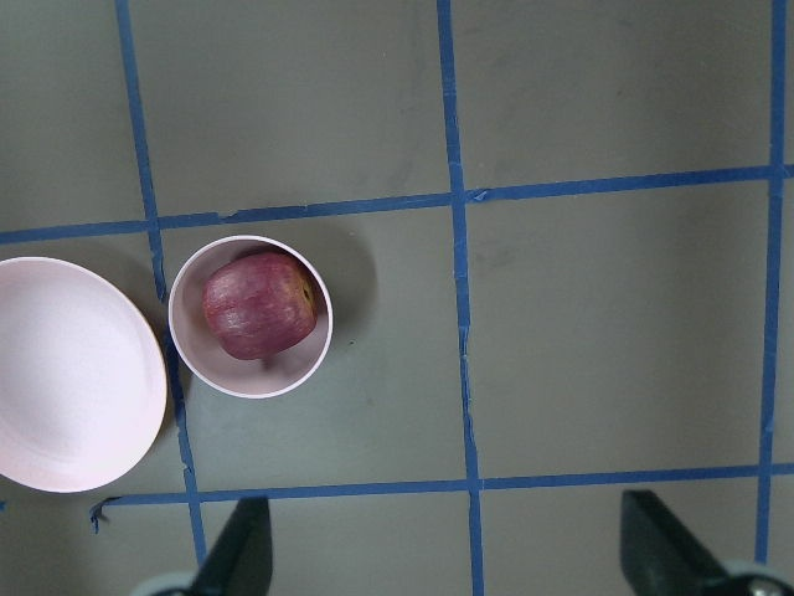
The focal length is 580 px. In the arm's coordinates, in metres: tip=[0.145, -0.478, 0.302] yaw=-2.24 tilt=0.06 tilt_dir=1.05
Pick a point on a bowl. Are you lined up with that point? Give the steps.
Bowl: at (257, 379)
Going straight down, the gripper lands at: (438, 329)
Error right in the image ~ -0.138 m
Error up in the image ~ -0.032 m
Image right, in the arm's axes = (cos(yaw), sin(yaw)) = (cos(-2.24), sin(-2.24)) = (-0.620, -0.784)
Image up, in the arm's axes = (-sin(yaw), cos(yaw)) = (0.784, -0.620)
Move = error right * image right + error up * image up = -0.138 * (-0.620, -0.784) + (-0.032) * (0.784, -0.620) = (0.060, 0.128) m
Goal = tip + move = (0.145, -0.478) + (0.060, 0.128) = (0.205, -0.350) m
Distance to move = sqrt(0.060**2 + 0.128**2) = 0.141 m
Lined up (within 0.02 m)? 0.141 >= 0.02, so no
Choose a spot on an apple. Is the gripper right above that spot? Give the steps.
Apple: at (257, 301)
Going straight down, the gripper lands at: (438, 329)
Error right in the image ~ -0.124 m
Error up in the image ~ 0.032 m
Image right, in the arm's axes = (cos(yaw), sin(yaw)) = (cos(-2.24), sin(-2.24)) = (-0.620, -0.784)
Image up, in the arm's axes = (-sin(yaw), cos(yaw)) = (0.784, -0.620)
Move = error right * image right + error up * image up = -0.124 * (-0.620, -0.784) + 0.032 * (0.784, -0.620) = (0.102, 0.077) m
Goal = tip + move = (0.145, -0.478) + (0.102, 0.077) = (0.247, -0.401) m
Distance to move = sqrt(0.102**2 + 0.077**2) = 0.128 m
Lined up (within 0.02 m)? 0.128 >= 0.02, so no
